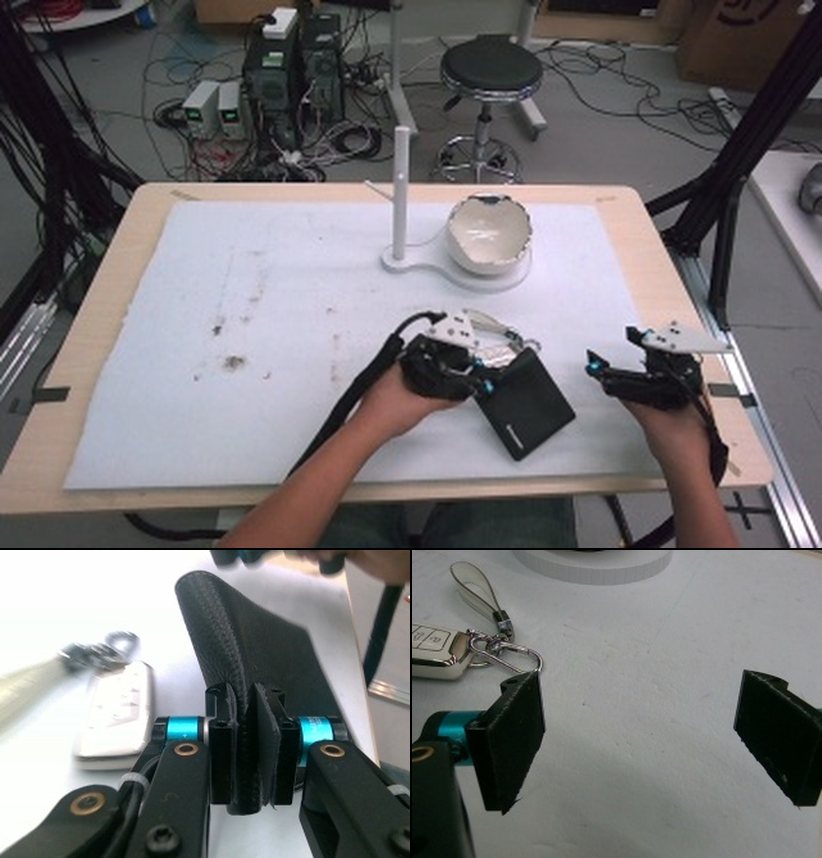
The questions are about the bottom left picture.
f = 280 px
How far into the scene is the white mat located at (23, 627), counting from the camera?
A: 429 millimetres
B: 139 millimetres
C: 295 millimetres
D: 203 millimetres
D: 203 millimetres
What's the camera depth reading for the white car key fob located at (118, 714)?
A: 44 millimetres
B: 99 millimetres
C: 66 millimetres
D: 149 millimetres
D: 149 millimetres
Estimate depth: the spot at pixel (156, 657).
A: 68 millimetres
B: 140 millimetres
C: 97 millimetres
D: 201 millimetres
D: 201 millimetres
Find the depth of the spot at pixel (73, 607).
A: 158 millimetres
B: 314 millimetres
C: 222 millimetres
C: 222 millimetres
